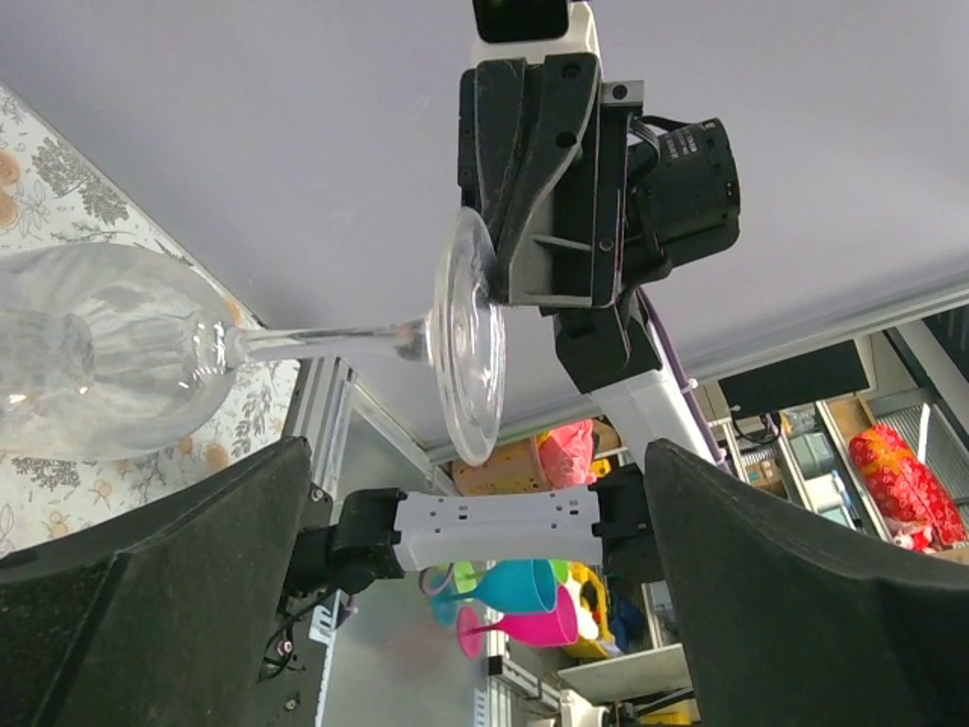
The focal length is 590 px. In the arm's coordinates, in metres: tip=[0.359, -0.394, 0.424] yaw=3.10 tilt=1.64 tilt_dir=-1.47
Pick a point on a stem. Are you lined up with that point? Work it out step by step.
Stem: pixel (405, 340)
Going straight down, the gripper lands at: (473, 444)
Error right in the image ≈ -0.021 m
Error up in the image ≈ 0.026 m
Image right, in the arm's axes = (cos(yaw), sin(yaw)) = (cos(3.10), sin(3.10)) = (-0.999, 0.042)
Image up, in the arm's axes = (-sin(yaw), cos(yaw)) = (-0.042, -0.999)
Move = error right × image right + error up × image up = -0.021 × (-0.999, 0.042) + 0.026 × (-0.042, -0.999) = (0.020, -0.027) m
Goal = tip + move = (0.359, -0.394) + (0.020, -0.027) = (0.379, -0.421) m
Distance to move = √(0.020² + (-0.027)²) = 0.034 m
Lined up (within 0.02 m)? 0.034 ≥ 0.02, so no
